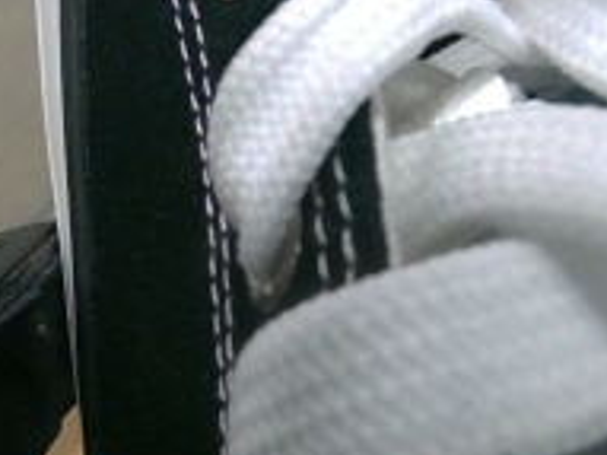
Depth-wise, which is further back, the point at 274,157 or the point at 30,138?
Checking the point at 274,157 against the point at 30,138, the farther from the camera turns out to be the point at 30,138.
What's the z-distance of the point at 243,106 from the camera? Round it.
Measured from the camera, the point at 243,106 is 7 cm away.
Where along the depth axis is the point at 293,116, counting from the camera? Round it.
The z-distance from the camera to the point at 293,116 is 6 cm.
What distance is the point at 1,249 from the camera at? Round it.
The camera sees the point at 1,249 at a depth of 9 cm.
